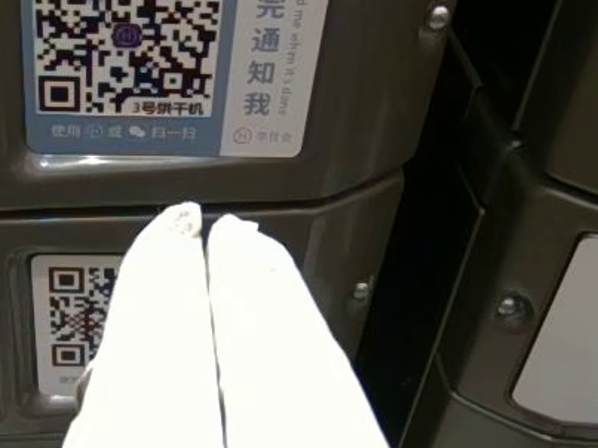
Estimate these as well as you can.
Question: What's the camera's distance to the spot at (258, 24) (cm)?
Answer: about 33.4 centimeters

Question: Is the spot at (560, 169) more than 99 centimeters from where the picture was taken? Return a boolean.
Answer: false

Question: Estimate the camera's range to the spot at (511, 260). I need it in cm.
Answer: about 45.3 centimeters

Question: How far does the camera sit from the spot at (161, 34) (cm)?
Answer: about 32.9 centimeters

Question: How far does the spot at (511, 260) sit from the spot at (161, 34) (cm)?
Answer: about 20.1 centimeters

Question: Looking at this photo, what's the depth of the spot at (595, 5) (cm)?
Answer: about 38.1 centimeters

